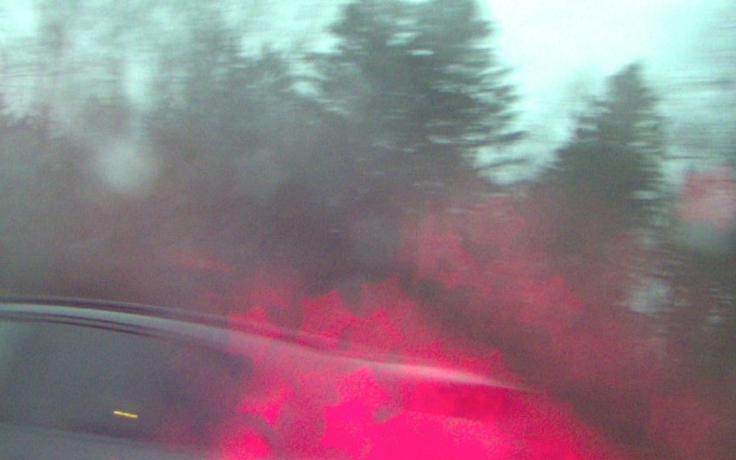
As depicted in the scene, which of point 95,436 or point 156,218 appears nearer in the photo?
point 95,436

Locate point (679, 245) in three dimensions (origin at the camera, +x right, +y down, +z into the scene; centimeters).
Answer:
(482, 29, 1509)

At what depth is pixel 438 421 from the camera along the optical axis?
2.54m

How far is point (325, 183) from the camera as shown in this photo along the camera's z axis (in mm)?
68526

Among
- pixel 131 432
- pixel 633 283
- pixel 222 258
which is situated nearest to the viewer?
pixel 131 432

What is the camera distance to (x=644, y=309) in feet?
48.9

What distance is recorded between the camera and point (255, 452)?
10.1ft

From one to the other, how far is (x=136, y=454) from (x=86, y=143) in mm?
18287

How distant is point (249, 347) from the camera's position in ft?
9.59

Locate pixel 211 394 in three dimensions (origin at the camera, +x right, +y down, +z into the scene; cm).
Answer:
(-49, 49, 278)

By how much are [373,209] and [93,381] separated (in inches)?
2352

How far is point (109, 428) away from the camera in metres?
3.30

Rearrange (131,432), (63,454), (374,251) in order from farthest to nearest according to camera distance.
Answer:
(374,251), (131,432), (63,454)

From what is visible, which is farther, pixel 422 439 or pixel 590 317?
pixel 590 317

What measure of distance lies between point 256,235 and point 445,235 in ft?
24.6

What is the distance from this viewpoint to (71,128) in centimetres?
1946

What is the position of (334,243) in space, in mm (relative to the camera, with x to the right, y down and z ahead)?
(-2568, 1000, 68075)

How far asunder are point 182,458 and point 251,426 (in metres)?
0.30

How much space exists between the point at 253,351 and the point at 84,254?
1818 cm

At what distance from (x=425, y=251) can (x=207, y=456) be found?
33.9 meters

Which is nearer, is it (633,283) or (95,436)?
(95,436)

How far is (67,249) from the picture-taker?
65.8 feet

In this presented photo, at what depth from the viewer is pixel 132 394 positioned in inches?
126
